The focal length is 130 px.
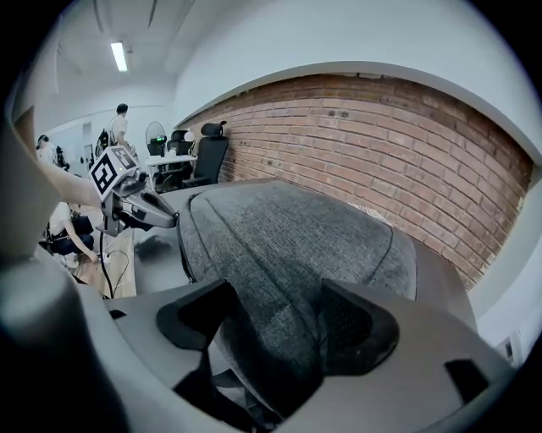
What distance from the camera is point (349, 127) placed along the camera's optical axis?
19.62 inches

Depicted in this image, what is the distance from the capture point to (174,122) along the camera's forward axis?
250.6cm

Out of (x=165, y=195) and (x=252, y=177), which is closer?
(x=165, y=195)

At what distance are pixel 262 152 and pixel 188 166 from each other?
1.36m

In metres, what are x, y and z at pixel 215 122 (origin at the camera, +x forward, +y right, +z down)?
(1.329, -0.707, -1.202)

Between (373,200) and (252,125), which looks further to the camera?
(252,125)

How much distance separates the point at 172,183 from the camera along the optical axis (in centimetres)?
136.6

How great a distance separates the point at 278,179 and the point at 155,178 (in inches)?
71.94

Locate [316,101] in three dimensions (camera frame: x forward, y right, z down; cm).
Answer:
(55.3, 25.0, -64.6)

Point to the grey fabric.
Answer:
(296, 246)

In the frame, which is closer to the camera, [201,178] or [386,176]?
[386,176]

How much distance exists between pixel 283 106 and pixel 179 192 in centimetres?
81.3

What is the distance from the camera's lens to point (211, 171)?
118.9cm

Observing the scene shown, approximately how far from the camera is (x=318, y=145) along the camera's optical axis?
0.64 metres

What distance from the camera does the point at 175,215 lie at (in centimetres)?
22.8

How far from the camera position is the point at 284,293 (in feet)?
0.28

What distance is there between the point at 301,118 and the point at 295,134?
0.10 meters

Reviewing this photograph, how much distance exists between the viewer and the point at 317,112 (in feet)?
1.89
